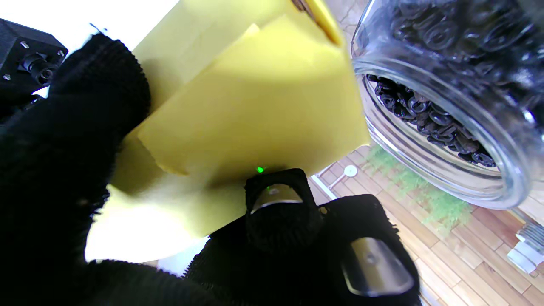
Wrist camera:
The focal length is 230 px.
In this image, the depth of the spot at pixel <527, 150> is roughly 7 cm.
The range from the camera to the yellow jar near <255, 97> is 7 cm.
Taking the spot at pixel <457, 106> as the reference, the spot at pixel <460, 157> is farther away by 6 cm.
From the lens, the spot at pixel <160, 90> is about 7 cm away.
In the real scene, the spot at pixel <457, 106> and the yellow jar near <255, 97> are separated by 6 cm, point to point.
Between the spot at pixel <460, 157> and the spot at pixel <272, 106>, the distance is 13 cm.
